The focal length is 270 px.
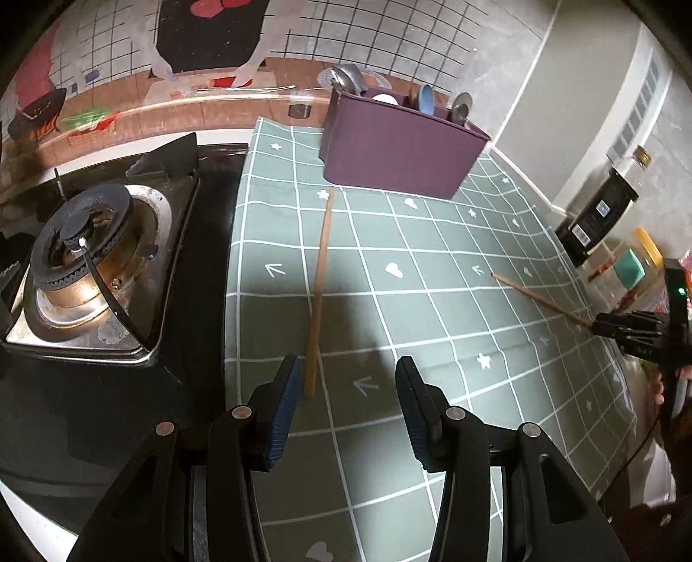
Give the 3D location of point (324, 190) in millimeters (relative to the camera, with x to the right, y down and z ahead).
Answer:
(-24, -105, 260)

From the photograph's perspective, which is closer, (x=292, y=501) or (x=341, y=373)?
(x=292, y=501)

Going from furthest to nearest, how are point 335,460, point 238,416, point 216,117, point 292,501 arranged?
1. point 216,117
2. point 335,460
3. point 292,501
4. point 238,416

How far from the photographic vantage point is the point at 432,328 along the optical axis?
19.5cm

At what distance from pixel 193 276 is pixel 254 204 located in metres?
0.090

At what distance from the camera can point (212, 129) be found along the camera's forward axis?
0.314 meters

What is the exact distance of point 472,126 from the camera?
0.269m

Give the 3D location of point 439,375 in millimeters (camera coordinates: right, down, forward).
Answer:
(65, 58, 173)

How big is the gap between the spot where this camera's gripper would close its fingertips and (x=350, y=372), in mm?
33

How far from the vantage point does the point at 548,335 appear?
0.732 ft

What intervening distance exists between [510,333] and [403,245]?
0.433 feet

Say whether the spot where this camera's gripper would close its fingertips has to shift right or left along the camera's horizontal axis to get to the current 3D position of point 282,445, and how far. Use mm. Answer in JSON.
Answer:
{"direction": "left", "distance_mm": 22}

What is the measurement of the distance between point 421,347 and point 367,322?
43mm

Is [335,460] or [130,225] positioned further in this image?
[130,225]

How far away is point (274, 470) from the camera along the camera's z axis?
0.370 ft

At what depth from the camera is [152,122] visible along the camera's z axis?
0.264 metres

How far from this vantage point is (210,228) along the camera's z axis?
19.7cm

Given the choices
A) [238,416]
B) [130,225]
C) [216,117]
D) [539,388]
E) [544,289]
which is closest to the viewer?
[238,416]

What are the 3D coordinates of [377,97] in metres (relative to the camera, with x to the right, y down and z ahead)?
(0.029, -0.185, 0.202)

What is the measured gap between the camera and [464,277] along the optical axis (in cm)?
24.1

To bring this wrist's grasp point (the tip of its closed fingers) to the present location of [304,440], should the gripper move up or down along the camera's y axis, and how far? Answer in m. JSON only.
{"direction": "down", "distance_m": 0.046}

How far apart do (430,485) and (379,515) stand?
0.124 feet

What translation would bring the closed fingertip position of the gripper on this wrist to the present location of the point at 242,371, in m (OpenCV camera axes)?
(-0.061, 0.011, 0.012)

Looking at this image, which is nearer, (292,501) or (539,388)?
(292,501)

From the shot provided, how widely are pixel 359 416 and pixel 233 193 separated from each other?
8.66 inches

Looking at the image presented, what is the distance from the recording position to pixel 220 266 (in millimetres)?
180

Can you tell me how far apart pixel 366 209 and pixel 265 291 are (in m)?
0.141
